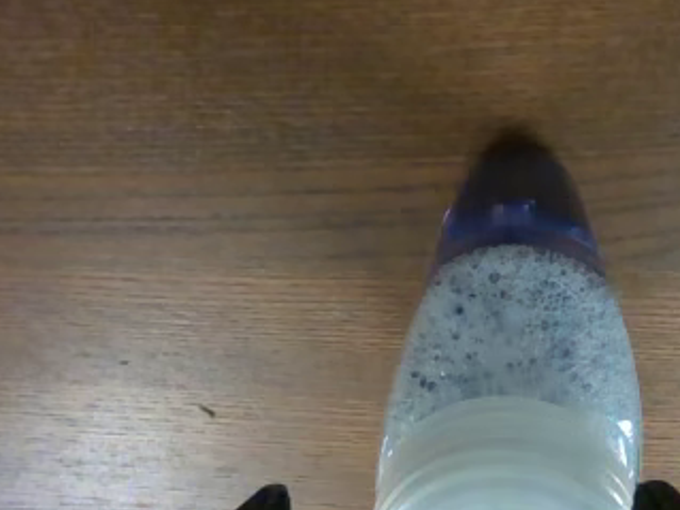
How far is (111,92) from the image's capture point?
0.748ft

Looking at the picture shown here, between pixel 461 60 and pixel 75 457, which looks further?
pixel 75 457

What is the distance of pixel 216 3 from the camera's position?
0.211 metres

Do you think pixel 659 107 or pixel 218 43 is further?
pixel 218 43

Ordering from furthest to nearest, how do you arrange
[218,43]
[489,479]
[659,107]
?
[218,43] → [659,107] → [489,479]

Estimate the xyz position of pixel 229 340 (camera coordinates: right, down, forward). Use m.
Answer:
(-0.036, 0.029, 0.247)

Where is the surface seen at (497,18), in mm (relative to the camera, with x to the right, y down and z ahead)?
(44, -66, 191)

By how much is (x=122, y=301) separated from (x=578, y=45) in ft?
0.560

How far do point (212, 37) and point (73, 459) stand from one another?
6.64 inches

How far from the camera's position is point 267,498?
0.297ft

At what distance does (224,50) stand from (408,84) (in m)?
0.055

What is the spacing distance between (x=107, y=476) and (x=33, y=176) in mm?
116

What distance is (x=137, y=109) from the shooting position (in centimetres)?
22.8

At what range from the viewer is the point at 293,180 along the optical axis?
22.2cm

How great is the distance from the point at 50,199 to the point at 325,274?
0.304ft

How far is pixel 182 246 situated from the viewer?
24.0 centimetres

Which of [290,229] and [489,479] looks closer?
[489,479]

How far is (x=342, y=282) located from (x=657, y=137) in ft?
0.355

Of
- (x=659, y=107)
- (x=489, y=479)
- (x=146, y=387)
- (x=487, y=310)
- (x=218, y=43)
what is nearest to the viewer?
(x=489, y=479)

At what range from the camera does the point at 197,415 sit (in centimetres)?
26.1

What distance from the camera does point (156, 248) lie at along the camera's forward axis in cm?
24.2

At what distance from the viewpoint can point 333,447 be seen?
0.826 ft

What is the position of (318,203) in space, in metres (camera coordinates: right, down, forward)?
(-0.006, -0.016, 0.223)
